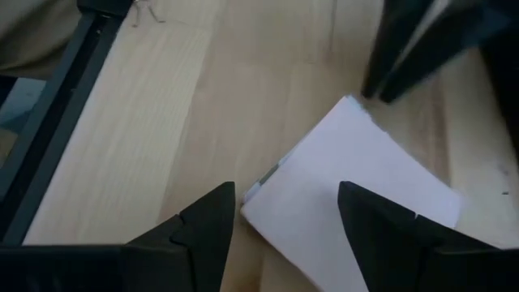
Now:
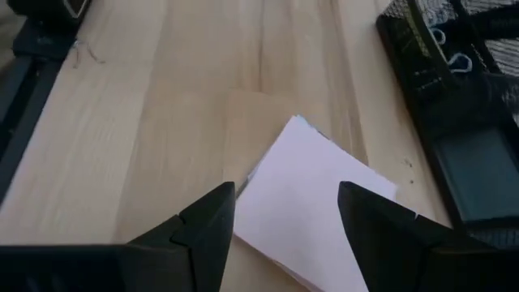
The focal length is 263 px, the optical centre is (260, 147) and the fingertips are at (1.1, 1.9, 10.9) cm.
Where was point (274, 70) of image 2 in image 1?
[345, 45]
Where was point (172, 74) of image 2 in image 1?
[233, 40]
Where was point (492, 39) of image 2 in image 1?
out of view
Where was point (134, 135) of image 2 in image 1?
[188, 104]
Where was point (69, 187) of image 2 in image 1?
[120, 155]
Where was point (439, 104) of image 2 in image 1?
out of view
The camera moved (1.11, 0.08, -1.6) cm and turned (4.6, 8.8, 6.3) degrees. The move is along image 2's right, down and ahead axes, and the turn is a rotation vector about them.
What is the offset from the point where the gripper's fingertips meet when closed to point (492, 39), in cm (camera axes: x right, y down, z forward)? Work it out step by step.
Match in image 1: out of view, so can't triangulate
Depth by eye ≈ 21.3 cm
Right of the camera ≈ 19.1 cm
Down from the camera ≈ -8.8 cm
Offset = (right, down, depth) - fingertips = (19.1, -8.8, 21.3) - (1.1, 1.9, 10.9) = (18.0, -10.7, 10.4) cm
Would closing now pinch that exact spot? no
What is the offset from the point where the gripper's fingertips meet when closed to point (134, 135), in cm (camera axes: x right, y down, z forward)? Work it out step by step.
Match in image 1: (188, 104)
Lens distortion: small
Without the rotation = (188, 104) rotated by (-4.6, -8.8, -6.3) degrees = (140, 134)
Parallax in x = 140 - 134 = 6 px, too small to triangulate
Depth by eye ≈ 13.4 cm
Right of the camera = (x - centre x) · depth / focal length = (134 - 260) · 13.4 / 263 = -6.4 cm
Down from the camera = (y - centre y) · depth / focal length = (135 - 147) · 13.4 / 263 = -0.6 cm
Offset = (right, down, depth) - fingertips = (-6.4, -0.6, 13.4) - (1.1, 1.9, 10.9) = (-7.5, -2.5, 2.5) cm
Would closing now pinch that exact spot? no
